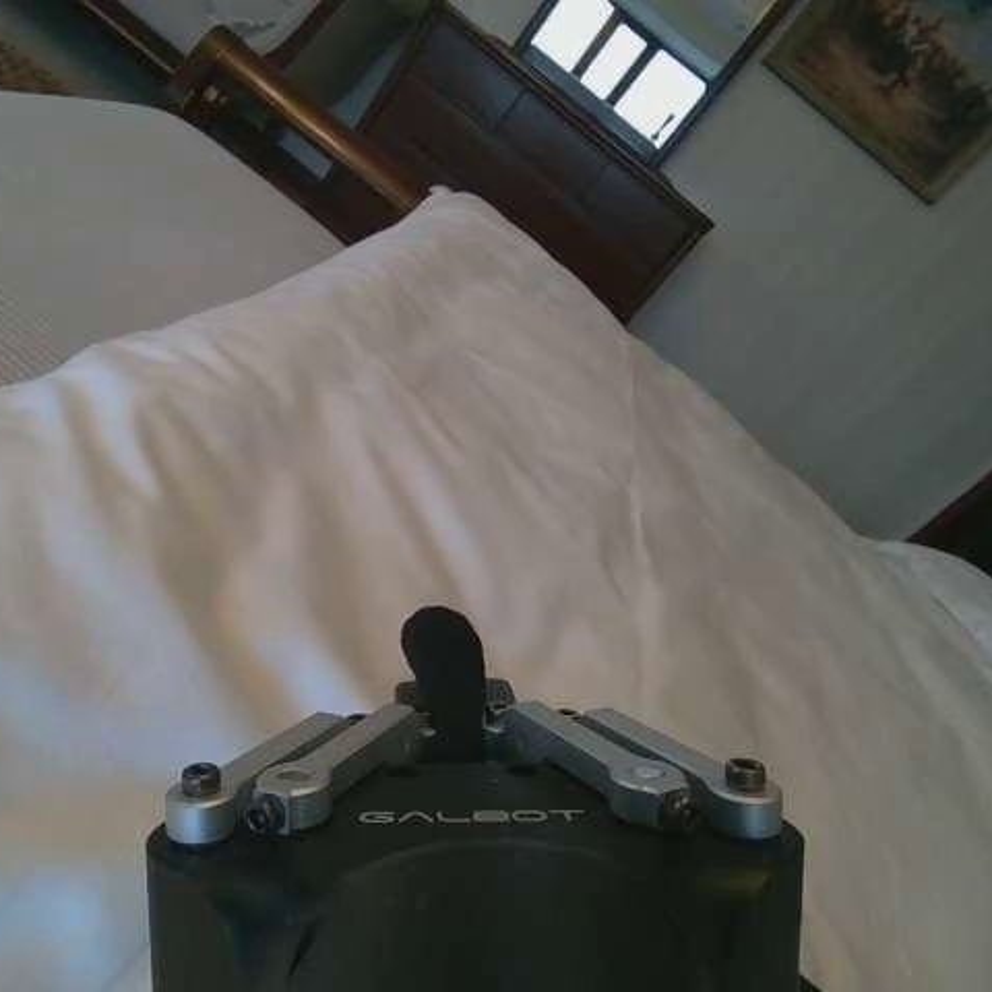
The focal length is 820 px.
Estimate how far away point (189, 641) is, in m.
0.237
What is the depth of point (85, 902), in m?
0.178
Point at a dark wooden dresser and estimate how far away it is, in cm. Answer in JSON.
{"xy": [466, 114], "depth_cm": 268.8}
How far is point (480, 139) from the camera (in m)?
2.711
